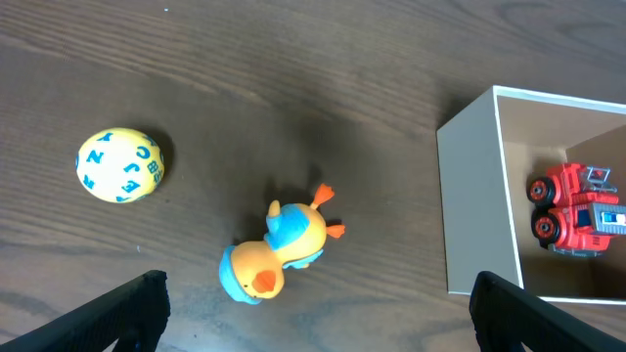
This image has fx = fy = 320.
[request] Which way should a wrist camera swing, left or right, to re-center its view from the ball to the orange-and-yellow duck toy?
[reply] right
[request] If you cut the photo vertically between the red fire truck and the orange-and-yellow duck toy, would the orange-and-yellow duck toy be on the left-hand piece?
[reply] yes
[request] Which way, right or left in the camera view, would the ball need to slide to close the horizontal gap with the red fire truck?
[reply] right
